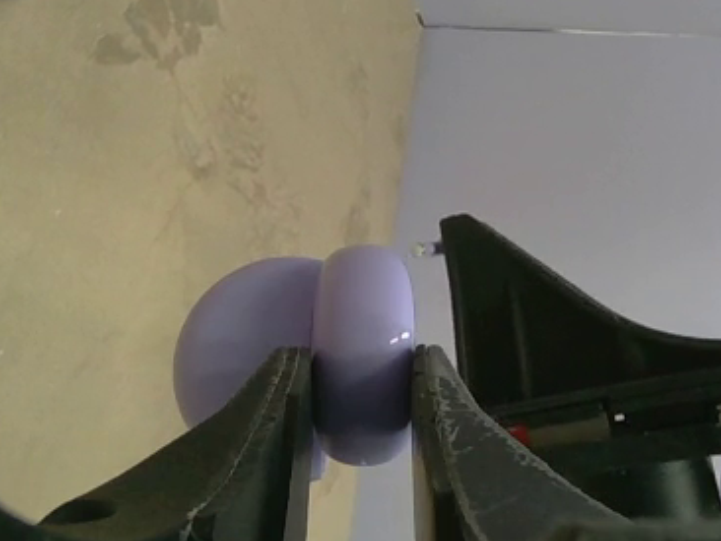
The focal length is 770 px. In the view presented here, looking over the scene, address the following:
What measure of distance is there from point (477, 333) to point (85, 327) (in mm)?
167

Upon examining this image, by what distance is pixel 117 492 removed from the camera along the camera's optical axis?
81 mm

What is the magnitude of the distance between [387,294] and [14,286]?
0.632 ft

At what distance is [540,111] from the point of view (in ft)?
2.977

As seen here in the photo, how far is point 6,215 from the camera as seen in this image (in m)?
0.280

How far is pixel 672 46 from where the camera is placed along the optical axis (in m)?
0.894

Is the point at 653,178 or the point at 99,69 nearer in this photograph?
the point at 99,69

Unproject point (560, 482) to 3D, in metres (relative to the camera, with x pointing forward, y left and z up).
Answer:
(0.084, -0.022, -0.023)

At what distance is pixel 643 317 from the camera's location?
0.825m

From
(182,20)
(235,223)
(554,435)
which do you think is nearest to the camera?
(554,435)

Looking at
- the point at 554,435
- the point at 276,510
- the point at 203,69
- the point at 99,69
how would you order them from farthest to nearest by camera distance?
the point at 203,69, the point at 99,69, the point at 554,435, the point at 276,510

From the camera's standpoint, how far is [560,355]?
0.274 meters

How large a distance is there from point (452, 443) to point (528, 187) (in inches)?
32.35

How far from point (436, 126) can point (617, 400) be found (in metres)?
0.708

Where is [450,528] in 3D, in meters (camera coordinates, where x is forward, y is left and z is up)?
(0.072, -0.008, -0.024)

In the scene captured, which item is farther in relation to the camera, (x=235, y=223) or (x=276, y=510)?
(x=235, y=223)

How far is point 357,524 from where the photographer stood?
842 millimetres

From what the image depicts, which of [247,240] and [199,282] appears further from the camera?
[247,240]

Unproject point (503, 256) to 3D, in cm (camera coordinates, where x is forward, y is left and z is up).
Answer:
(29.2, -5.5, 0.5)

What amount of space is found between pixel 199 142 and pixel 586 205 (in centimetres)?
56.9

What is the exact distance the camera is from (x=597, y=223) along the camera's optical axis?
0.859m

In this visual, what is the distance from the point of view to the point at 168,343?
0.404m

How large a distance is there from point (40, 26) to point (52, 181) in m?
0.058
